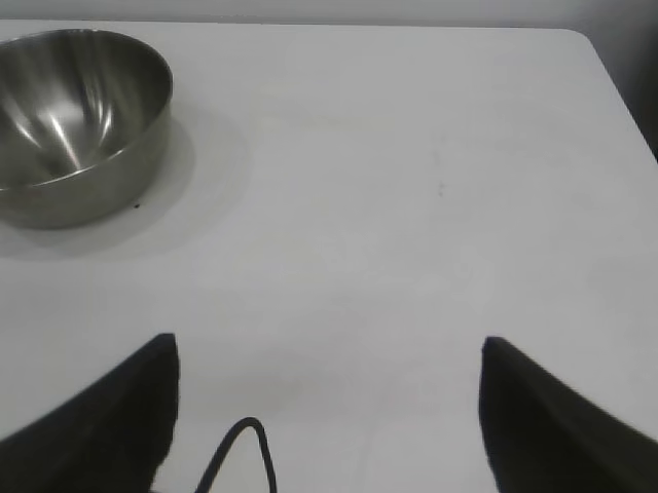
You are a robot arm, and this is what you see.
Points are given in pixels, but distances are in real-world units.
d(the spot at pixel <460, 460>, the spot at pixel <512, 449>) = 247 millimetres
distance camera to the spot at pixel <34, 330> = 385 millimetres
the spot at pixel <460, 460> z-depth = 327 millimetres
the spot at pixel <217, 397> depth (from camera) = 352 millimetres
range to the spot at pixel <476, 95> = 581 millimetres
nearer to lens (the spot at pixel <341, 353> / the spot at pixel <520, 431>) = the spot at pixel <520, 431>
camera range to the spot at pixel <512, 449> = 104 millimetres
